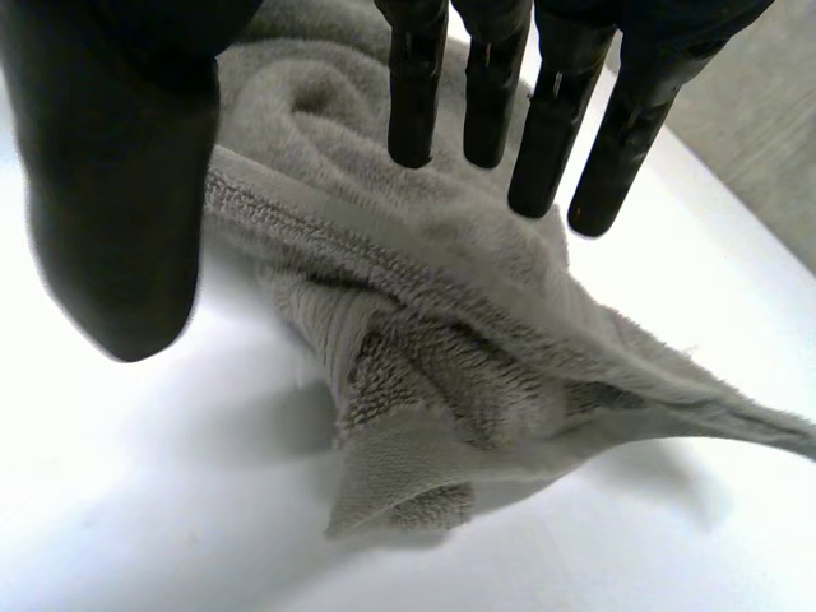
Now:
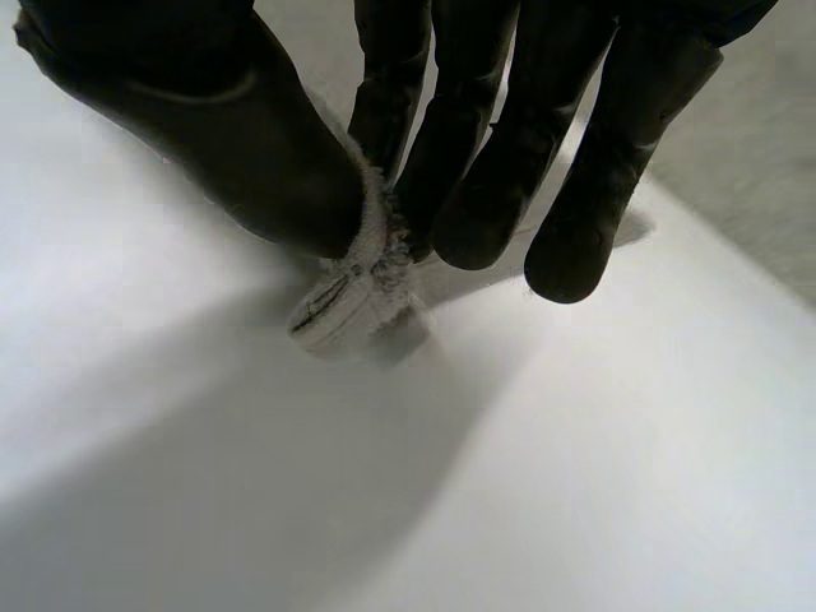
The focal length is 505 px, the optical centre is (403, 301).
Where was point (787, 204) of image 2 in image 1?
out of view
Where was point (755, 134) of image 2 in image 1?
out of view
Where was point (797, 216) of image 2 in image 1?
out of view
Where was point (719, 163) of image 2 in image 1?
out of view
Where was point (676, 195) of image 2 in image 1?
out of view
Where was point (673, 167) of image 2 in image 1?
out of view
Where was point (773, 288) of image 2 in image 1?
out of view
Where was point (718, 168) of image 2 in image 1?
out of view
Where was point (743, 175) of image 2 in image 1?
out of view
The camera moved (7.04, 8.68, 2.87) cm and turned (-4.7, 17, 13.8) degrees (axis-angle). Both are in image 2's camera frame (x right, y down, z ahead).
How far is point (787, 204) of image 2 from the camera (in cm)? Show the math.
In image 1: out of view, so can't triangulate
Estimated depth ≈ 52.7 cm
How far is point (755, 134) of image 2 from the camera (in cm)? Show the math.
In image 1: out of view, so can't triangulate
Estimated depth ≈ 52.4 cm
